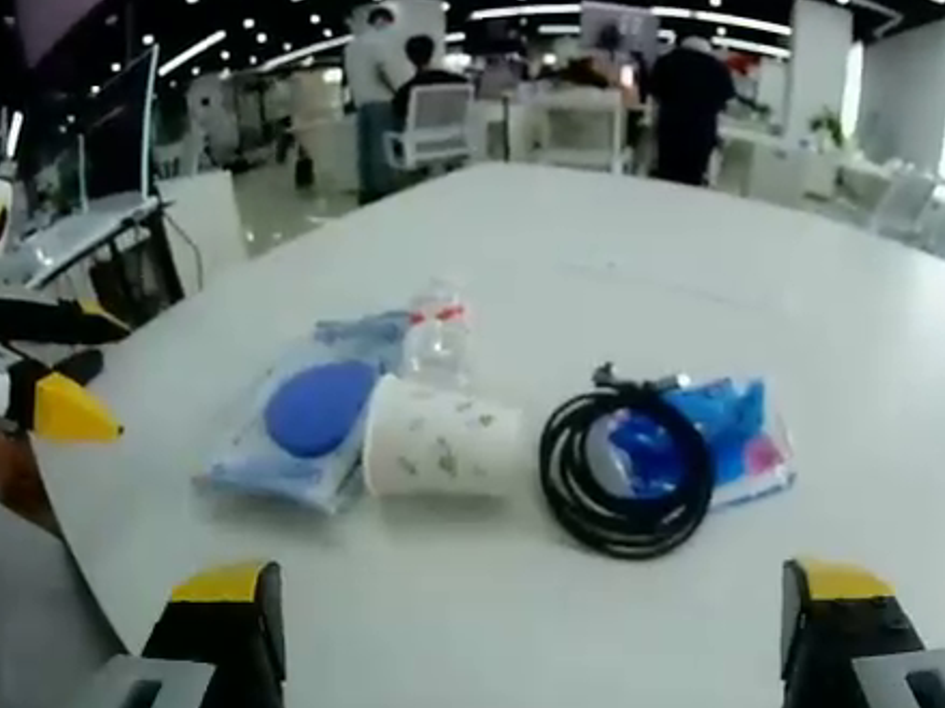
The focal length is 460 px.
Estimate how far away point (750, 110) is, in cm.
448.7
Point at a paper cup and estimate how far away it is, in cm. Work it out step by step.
Pixel: (433, 442)
Edges: (367, 434), (522, 437)
Apparent span = √((522 - 367)² + (437 - 434)²) = 155 px
Real span ≈ 8.1 cm
Depth = focal length · real span / apparent span = 460 · 8.1 / 155 = 24.0 cm
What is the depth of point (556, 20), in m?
4.30
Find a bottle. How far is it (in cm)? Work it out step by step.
Pixel: (438, 336)
Edges: (407, 334), (468, 334)
Apparent span = 468 - 407 = 61 px
Real span ≈ 4.4 cm
Depth = focal length · real span / apparent span = 460 · 4.4 / 61 = 33.2 cm
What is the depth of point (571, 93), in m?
2.19
